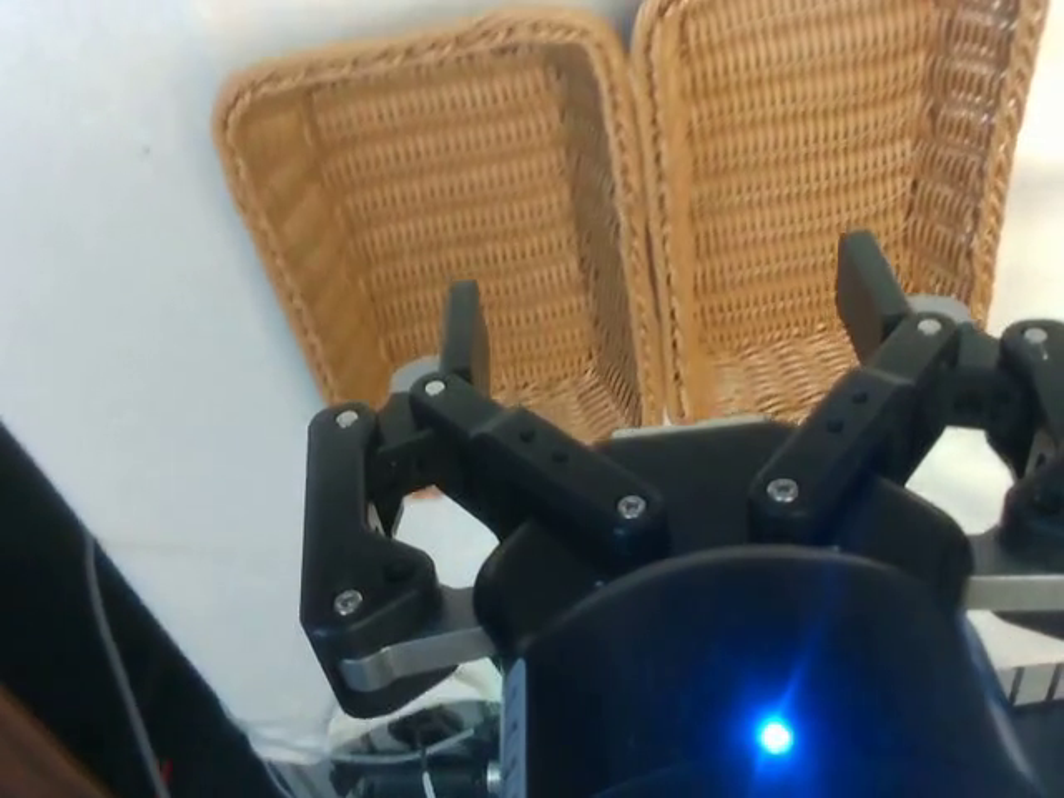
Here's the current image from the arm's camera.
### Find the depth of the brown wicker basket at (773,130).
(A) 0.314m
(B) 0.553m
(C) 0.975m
B

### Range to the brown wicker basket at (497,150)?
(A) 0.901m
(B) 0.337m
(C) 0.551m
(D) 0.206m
C

